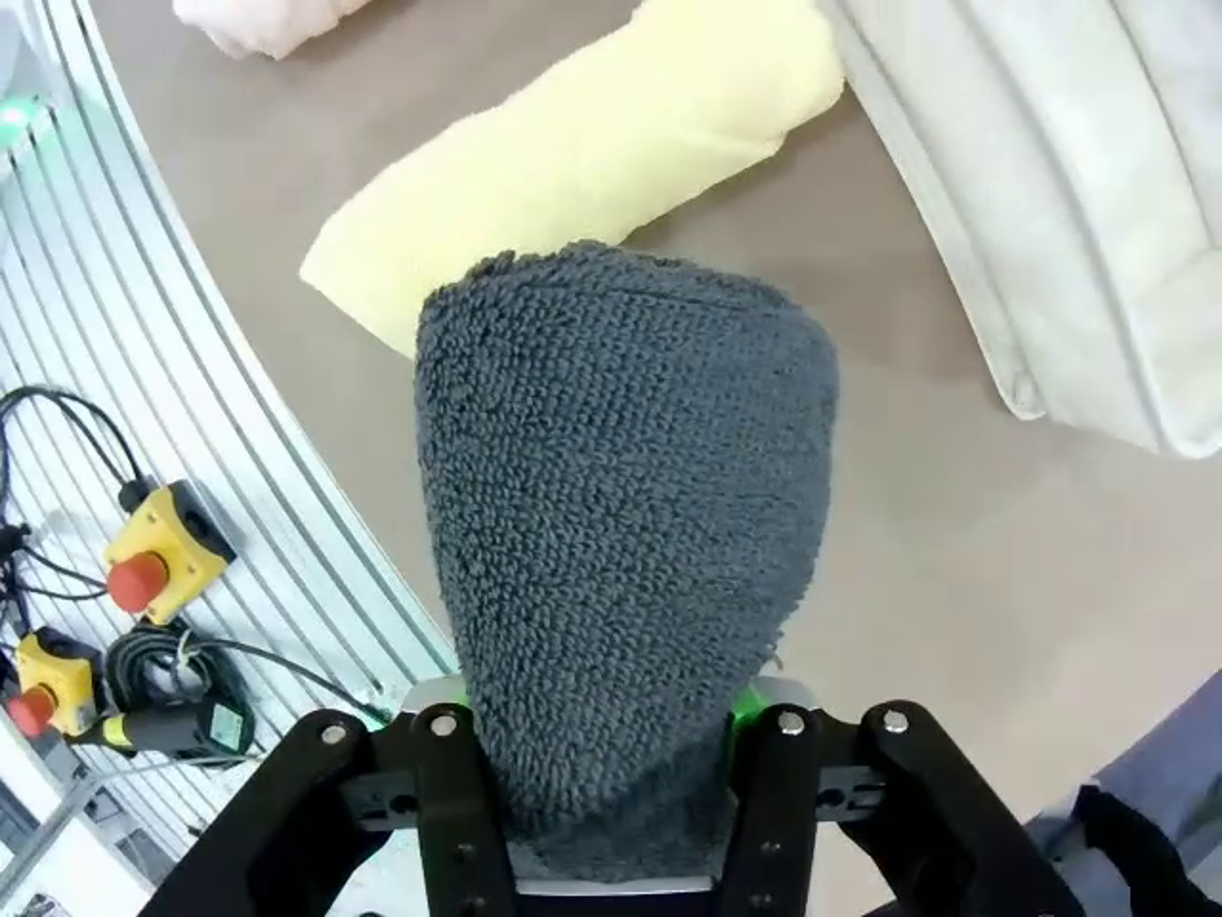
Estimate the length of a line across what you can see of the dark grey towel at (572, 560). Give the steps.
True size ≈ 6.1 cm
Edges: (434, 553), (809, 573)
Apparent size = √((809 - 434)² + (573 - 553)²) = 376 px
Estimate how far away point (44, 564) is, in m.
0.480
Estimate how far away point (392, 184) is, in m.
0.233
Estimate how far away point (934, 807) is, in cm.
8.7
